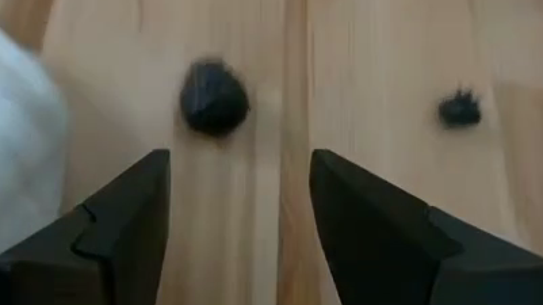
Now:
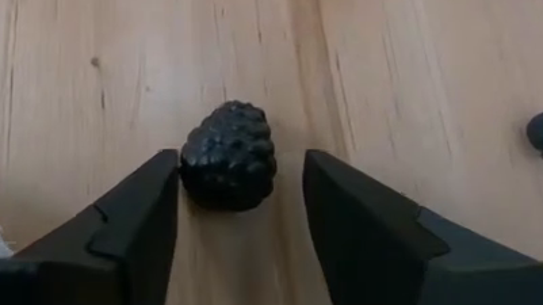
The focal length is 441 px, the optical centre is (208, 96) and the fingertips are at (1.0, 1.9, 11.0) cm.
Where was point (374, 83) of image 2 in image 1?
[336, 59]
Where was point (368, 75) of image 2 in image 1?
[333, 54]
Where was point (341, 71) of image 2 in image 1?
[314, 48]
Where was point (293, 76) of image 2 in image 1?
[278, 48]
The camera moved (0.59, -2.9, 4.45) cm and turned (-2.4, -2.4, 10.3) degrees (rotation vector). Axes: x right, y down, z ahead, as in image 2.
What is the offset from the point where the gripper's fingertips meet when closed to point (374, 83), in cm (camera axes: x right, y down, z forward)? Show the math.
In image 1: (336, 59)
Lens distortion: small
Corrected for the turn = (336, 59) rotated by (2.4, 2.4, -10.3) degrees = (346, 15)
Shift in y = 15 - 83 = -68 px
Pixels from centre = 15 - 96 = -81 px
Depth = (focal length * move down - pixels from centre * move ahead) / shift = (441 * (-2.9) - (-81) * 4.45) / (-68) = (-1278.9 - (-360.45)) / (-68) = -918.45 / (-68) = 13.5 cm
Right of the camera = (x - centre x) * depth / focal length = (374 - 208) * 13.5 / 441 = 5.1 cm
Down from the camera = (y - centre y) * depth / focal length = (83 - 96) * 13.5 / 441 = -0.4 cm
From the fingertips = (right, down, depth) - fingertips = (5.1, -0.4, 13.5) - (1.0, 1.9, 11.0) = (4.1, -2.3, 2.5) cm
Between the fingers? no
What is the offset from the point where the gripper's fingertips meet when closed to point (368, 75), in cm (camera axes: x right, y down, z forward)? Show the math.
In image 1: (333, 54)
Lens distortion: small
Corrected for the turn = (333, 54) rotated by (2.4, 2.4, -10.3) degrees = (342, 11)
Shift in y = 11 - 75 = -64 px
Pixels from centre = 11 - 96 = -85 px
Depth = (focal length * move down - pixels from centre * move ahead) / shift = (441 * (-2.9) - (-85) * 4.45) / (-64) = (-1278.9 - (-378.25)) / (-64) = -900.65 / (-64) = 14.1 cm
Right of the camera = (x - centre x) * depth / focal length = (368 - 208) * 14.1 / 441 = 5.1 cm
Down from the camera = (y - centre y) * depth / focal length = (75 - 96) * 14.1 / 441 = -0.7 cm
From the fingertips = (right, down, depth) - fingertips = (5.1, -0.7, 14.1) - (1.0, 1.9, 11.0) = (4.1, -2.6, 3.1) cm
Between the fingers? no
